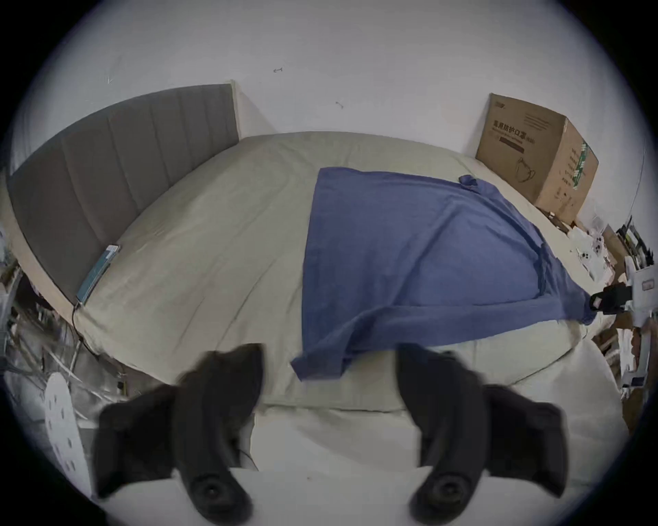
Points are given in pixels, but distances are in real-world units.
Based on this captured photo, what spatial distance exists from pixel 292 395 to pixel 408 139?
126.3cm

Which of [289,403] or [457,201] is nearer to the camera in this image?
[289,403]

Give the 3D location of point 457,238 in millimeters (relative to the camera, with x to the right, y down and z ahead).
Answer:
(227, -46, 298)

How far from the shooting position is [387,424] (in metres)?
0.124

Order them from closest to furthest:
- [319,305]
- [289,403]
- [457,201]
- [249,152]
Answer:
[289,403]
[319,305]
[457,201]
[249,152]

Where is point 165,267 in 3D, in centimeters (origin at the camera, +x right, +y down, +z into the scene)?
(-25.4, 0.6, 23.4)

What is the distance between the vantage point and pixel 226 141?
76.4 cm

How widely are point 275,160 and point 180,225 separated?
36.1 cm

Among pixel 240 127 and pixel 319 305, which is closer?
pixel 319 305

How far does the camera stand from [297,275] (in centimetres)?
23.3

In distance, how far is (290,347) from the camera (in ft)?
0.563

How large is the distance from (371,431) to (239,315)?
0.563 feet

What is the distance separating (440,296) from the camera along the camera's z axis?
0.213 meters

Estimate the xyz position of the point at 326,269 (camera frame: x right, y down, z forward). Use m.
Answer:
(-0.003, 0.006, 0.239)

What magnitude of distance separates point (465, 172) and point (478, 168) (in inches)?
10.24

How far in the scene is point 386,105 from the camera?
80.3cm

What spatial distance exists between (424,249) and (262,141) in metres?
0.870

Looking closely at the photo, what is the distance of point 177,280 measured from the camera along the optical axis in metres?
0.219

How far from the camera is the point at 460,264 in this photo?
25.4 cm

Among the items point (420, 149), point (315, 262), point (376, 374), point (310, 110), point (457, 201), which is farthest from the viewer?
point (310, 110)

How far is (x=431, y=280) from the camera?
0.230 metres

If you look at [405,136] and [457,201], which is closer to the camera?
[457,201]

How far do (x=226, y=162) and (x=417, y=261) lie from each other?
2.214 feet
